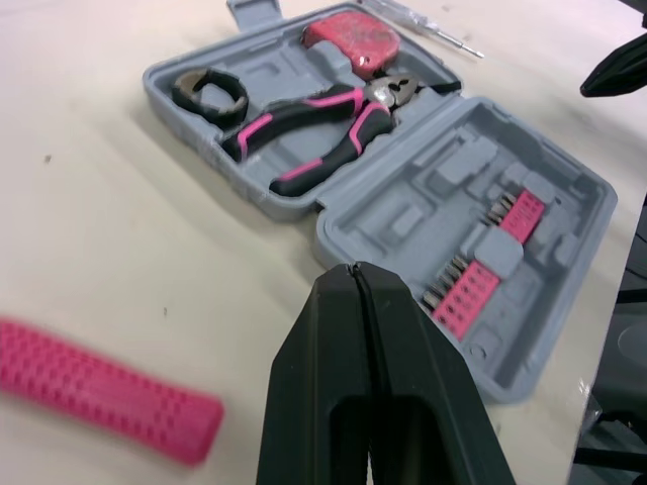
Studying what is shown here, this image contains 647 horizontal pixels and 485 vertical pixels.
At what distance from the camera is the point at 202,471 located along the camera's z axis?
0.455 ft

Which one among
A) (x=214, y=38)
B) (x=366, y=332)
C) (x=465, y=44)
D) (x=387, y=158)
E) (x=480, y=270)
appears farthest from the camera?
(x=465, y=44)

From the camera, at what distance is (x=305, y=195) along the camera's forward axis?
0.652 ft

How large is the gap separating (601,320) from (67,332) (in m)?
0.265

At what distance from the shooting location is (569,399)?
0.616 ft

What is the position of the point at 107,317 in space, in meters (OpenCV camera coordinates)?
(-0.087, 0.032, 0.162)

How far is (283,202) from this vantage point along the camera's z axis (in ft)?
0.628

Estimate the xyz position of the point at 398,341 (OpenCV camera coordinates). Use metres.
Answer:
(0.013, 0.016, 0.064)

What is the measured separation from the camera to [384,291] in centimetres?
7.5

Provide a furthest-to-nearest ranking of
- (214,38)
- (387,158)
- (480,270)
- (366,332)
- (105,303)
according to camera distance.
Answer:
(214,38) > (387,158) > (480,270) > (105,303) > (366,332)

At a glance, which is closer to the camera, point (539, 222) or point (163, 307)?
point (163, 307)

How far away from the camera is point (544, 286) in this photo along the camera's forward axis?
0.214 m

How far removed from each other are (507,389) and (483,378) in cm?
1.1

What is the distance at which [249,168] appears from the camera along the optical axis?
0.210m

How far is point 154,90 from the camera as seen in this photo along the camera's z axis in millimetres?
211

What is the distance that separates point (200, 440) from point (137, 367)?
40 mm

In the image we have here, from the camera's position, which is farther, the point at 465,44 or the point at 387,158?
the point at 465,44

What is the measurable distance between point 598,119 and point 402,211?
26.2 cm

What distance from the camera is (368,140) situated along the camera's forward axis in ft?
0.780

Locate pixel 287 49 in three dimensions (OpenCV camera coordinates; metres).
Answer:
(-0.022, -0.132, 0.274)

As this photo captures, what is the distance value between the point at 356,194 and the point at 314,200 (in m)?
0.024

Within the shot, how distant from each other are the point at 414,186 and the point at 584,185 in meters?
0.135

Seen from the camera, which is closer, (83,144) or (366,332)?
(366,332)
